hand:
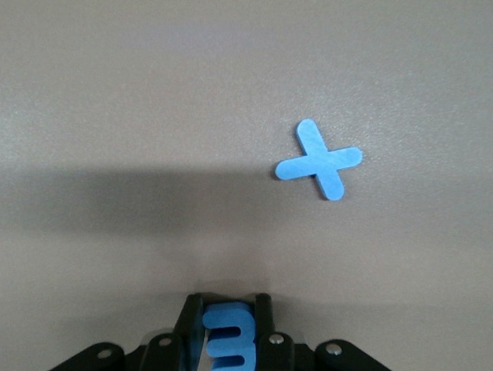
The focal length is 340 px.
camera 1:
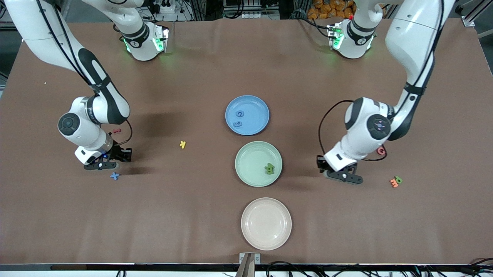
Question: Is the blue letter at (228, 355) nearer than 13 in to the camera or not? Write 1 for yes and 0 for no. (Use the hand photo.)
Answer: 1

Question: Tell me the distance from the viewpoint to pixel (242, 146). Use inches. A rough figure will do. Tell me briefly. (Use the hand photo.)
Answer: Around 6 in.

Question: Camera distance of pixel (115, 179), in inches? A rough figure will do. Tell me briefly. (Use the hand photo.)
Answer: Looks like 6 in.

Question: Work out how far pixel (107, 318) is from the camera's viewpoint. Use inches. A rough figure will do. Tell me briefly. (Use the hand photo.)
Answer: I'd say 6 in.

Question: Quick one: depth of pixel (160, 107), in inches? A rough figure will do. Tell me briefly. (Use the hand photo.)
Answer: Roughly 6 in.

